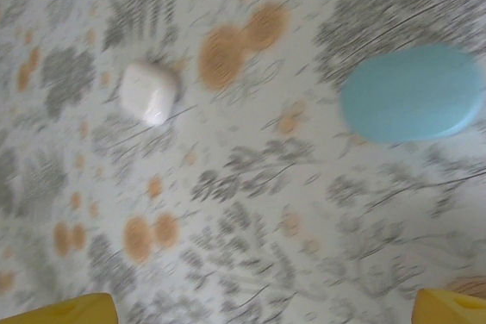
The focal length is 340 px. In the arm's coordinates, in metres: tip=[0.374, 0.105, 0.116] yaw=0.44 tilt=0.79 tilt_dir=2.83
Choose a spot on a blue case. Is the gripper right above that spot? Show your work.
Blue case: pixel (414, 92)
Going straight down, the gripper lands at: (379, 256)
Error right in the picture ≈ 0.026 m
Error up in the picture ≈ 0.075 m
Picture right, in the arm's axes = (cos(yaw), sin(yaw)) = (cos(0.44), sin(0.44)) = (0.905, 0.426)
Picture up, in the arm's axes = (-sin(yaw), cos(yaw)) = (-0.426, 0.905)
Move = error right × picture right + error up × picture up = 0.026 × (0.905, 0.426) + 0.075 × (-0.426, 0.905) = (-0.008, 0.079) m
New position = tip + move = (0.374, 0.105) + (-0.008, 0.079) = (0.366, 0.184) m
Distance to move = √((-0.008)² + 0.079²) = 0.079 m
Lined up (within 0.02 m)? 0.079 ≥ 0.02, so no
